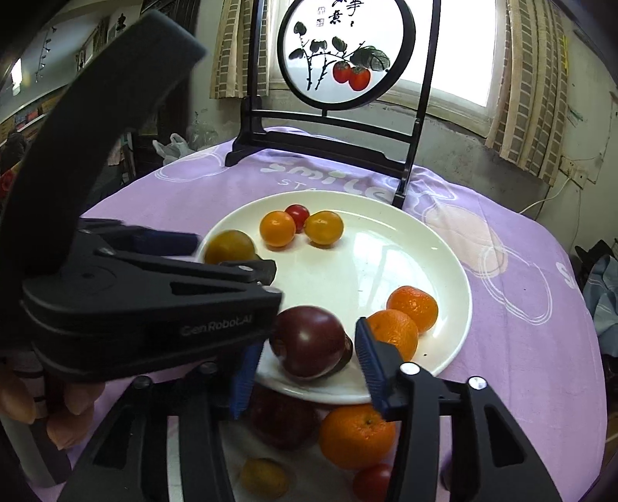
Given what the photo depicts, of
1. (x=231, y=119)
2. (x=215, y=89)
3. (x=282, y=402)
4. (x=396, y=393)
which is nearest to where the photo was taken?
(x=396, y=393)

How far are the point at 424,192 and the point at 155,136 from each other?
1.578 metres

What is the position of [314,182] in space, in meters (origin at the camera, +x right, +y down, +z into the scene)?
(0.007, -0.131, 0.374)

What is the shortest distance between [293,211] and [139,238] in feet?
0.564

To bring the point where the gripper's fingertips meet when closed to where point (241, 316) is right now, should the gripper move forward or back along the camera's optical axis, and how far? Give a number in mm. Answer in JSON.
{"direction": "back", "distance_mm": 54}

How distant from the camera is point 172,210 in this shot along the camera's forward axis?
29.7cm

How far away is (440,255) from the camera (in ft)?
0.759

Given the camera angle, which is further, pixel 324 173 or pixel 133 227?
pixel 324 173

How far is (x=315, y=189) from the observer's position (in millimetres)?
356

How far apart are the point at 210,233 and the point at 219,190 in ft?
0.502

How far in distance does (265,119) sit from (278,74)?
0.255 metres

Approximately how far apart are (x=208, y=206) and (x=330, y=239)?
186mm

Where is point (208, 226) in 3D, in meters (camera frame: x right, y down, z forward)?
(-0.127, -0.046, 0.276)

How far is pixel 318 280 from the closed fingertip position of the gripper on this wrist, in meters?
0.095

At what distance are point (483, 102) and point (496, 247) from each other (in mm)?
837

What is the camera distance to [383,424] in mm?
106

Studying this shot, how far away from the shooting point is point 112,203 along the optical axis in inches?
11.80

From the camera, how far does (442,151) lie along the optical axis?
807 millimetres

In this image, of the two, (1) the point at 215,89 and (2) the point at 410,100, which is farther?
(1) the point at 215,89

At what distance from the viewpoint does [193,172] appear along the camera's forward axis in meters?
0.389

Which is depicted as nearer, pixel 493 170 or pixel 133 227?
pixel 133 227

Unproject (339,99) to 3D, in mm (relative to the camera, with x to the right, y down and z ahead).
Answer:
(50, -280, 338)

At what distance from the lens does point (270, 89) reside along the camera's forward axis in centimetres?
93.4

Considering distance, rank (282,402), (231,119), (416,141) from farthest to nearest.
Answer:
(231,119) → (416,141) → (282,402)

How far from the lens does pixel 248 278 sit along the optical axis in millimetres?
93

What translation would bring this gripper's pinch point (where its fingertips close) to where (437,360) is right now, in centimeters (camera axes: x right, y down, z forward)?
(8.6, 3.1, 0.9)

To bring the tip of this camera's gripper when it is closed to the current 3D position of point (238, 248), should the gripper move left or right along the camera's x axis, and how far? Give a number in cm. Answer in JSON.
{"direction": "left", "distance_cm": 5.1}
